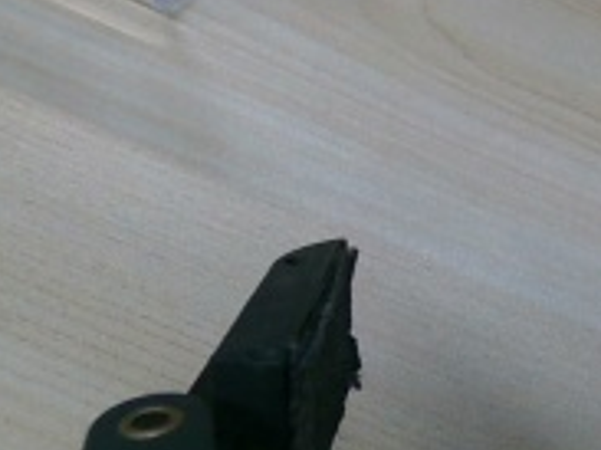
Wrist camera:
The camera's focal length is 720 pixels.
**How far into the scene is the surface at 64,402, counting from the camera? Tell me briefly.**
The estimated depth of the surface at 64,402 from the camera is 13.8 centimetres.

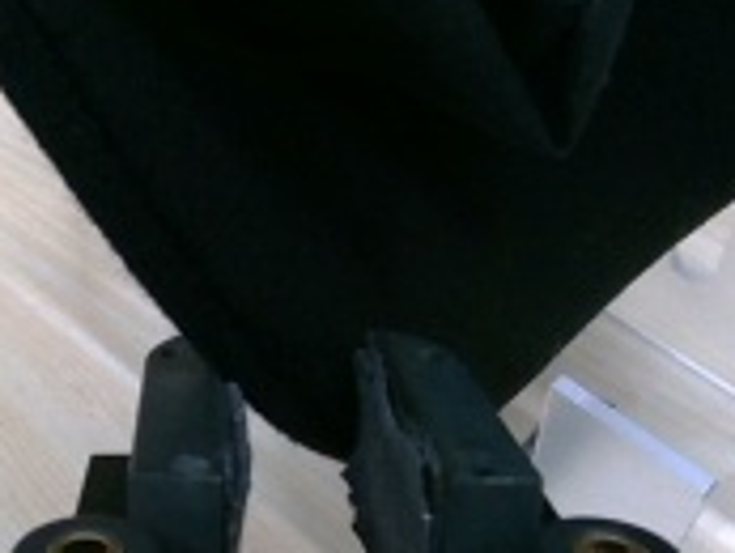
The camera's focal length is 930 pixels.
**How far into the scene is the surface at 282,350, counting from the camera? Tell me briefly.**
The estimated depth of the surface at 282,350 from the camera is 9.5 centimetres.

